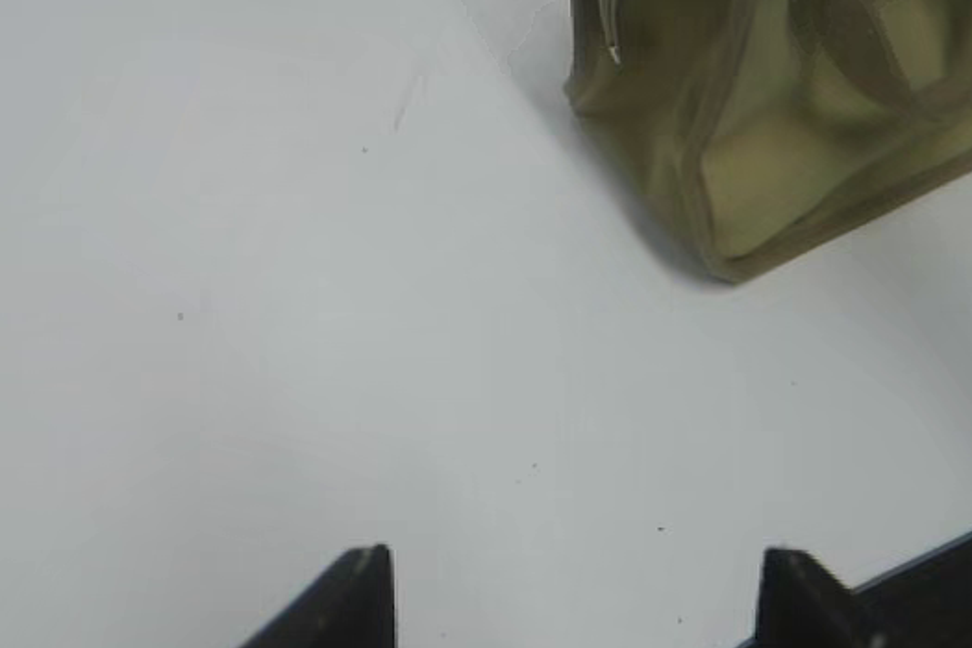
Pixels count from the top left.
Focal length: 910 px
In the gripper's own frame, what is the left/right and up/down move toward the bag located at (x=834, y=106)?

Go 4.5 in to the right and 1.5 in up.

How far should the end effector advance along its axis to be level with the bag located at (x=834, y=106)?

12.1 in more.

